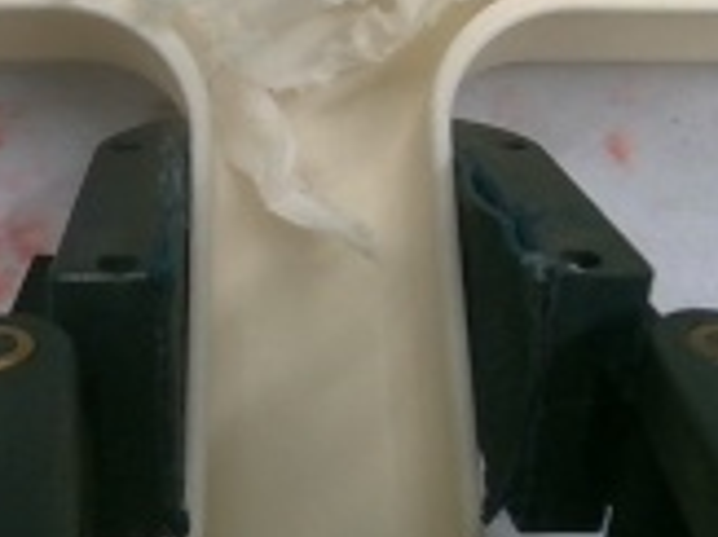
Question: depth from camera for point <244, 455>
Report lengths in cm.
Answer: I'd estimate 10.0 centimeters.

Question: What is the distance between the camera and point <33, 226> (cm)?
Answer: Point <33, 226> sits about 11.0 centimeters away.

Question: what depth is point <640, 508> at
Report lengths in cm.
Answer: Roughly 7.5 centimeters from the viewpoint.

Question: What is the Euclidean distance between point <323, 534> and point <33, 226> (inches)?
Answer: About 1.9 inches, straight-line.

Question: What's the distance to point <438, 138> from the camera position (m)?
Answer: It's about 0.093 meters away.

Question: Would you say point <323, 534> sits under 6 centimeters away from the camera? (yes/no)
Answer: no

